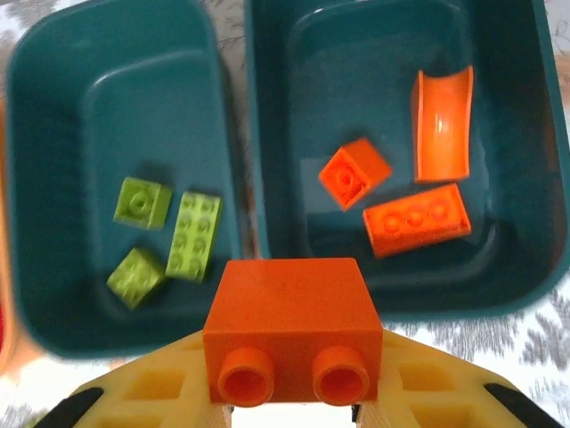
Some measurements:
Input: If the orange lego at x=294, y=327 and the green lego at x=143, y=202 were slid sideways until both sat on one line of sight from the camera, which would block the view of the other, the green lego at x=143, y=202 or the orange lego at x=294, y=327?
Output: the orange lego
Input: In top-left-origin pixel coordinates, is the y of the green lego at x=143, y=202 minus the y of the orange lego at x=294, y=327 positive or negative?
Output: negative
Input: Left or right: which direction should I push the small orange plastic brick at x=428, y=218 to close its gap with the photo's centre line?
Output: left
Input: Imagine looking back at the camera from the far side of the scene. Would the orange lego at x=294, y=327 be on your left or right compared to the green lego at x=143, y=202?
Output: left
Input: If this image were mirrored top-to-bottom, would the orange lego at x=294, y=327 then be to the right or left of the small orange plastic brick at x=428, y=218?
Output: left
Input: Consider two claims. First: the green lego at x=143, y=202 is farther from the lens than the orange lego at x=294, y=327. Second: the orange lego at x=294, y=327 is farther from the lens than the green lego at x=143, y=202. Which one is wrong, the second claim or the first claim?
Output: the second claim
